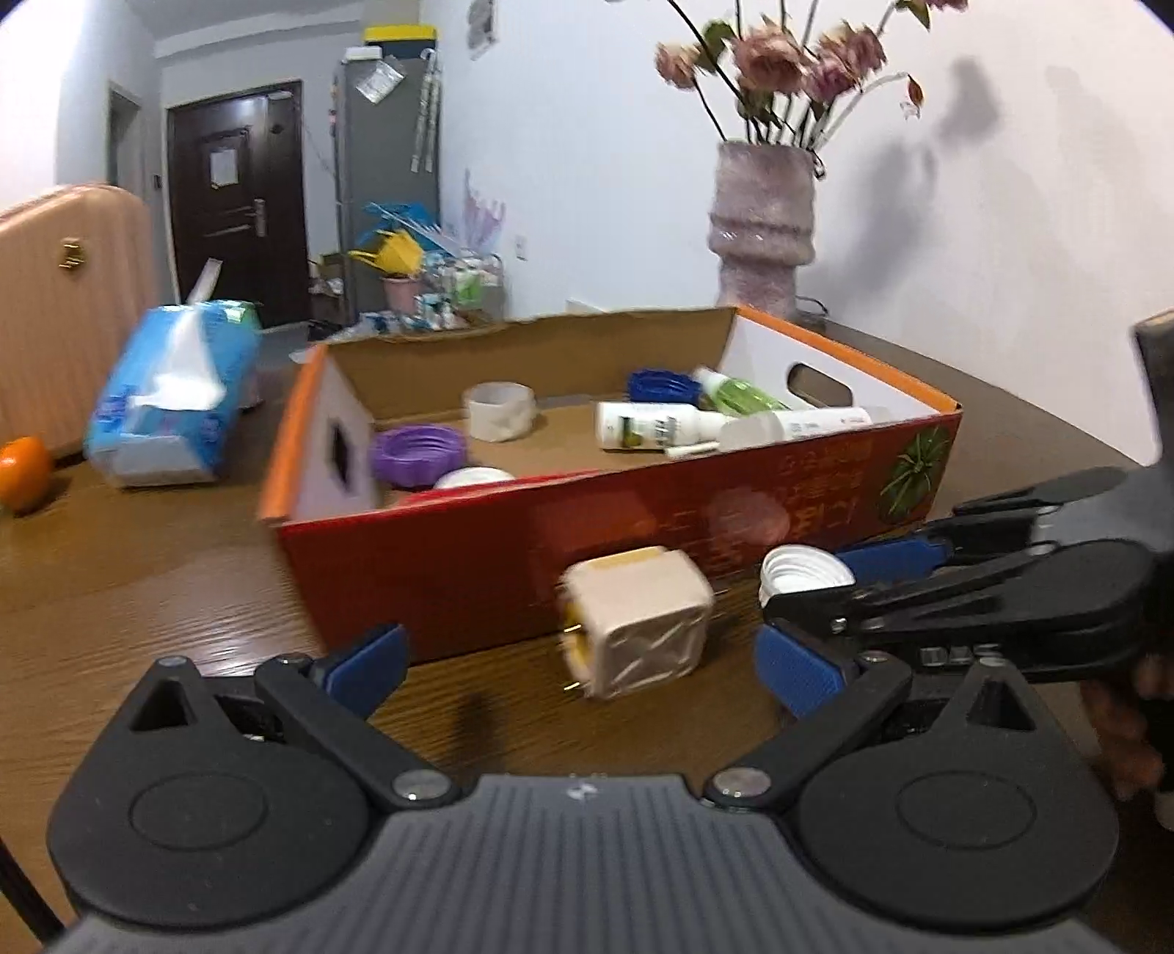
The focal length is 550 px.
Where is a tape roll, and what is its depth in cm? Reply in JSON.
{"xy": [500, 412], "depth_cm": 34.3}
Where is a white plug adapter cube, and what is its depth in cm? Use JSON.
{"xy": [635, 632], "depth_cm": 16.5}
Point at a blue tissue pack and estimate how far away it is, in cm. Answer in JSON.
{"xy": [173, 397], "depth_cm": 26.6}
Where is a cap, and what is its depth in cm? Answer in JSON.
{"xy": [797, 569], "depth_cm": 21.2}
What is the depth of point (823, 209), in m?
0.710
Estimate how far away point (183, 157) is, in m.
2.831
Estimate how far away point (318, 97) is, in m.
3.148
